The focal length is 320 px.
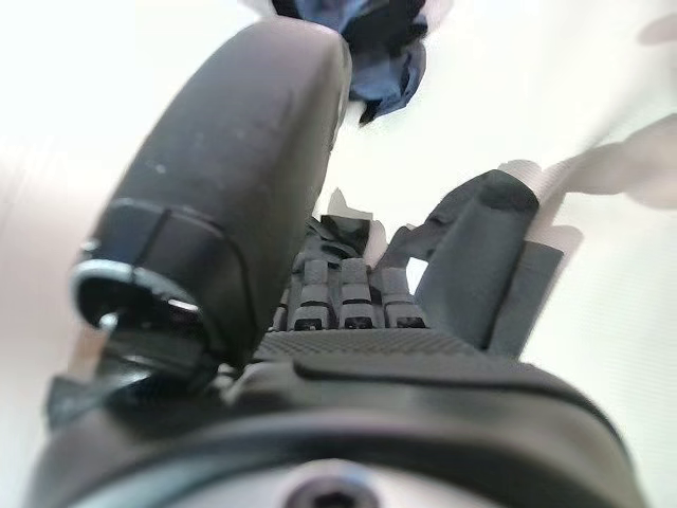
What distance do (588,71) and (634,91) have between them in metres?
0.043

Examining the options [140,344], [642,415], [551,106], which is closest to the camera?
[140,344]

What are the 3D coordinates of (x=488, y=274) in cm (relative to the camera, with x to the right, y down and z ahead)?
(13.6, 1.8, 25.0)

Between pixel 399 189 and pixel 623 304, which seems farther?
pixel 399 189

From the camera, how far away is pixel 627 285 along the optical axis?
9.44 inches

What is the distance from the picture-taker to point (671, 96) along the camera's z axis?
0.263 m

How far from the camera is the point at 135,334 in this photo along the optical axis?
0.051 m

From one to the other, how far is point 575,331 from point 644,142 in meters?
0.170

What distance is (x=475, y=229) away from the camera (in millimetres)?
266

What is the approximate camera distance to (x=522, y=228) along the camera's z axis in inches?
10.22

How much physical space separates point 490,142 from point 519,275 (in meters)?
0.155

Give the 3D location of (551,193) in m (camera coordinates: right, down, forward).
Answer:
(0.207, -0.051, 0.279)

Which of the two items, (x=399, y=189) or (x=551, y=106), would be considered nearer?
(x=551, y=106)

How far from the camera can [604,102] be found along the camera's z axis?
0.281m

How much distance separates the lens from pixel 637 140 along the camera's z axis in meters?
0.263

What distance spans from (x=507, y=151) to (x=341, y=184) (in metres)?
0.267

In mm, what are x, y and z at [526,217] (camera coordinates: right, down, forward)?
(174, -28, 262)

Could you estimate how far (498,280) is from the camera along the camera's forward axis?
0.815 feet

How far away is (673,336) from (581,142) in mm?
168

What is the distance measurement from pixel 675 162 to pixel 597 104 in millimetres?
78

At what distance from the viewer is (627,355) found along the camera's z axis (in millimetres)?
228

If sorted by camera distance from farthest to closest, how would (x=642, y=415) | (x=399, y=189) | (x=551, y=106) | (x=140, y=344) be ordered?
(x=399, y=189)
(x=551, y=106)
(x=642, y=415)
(x=140, y=344)
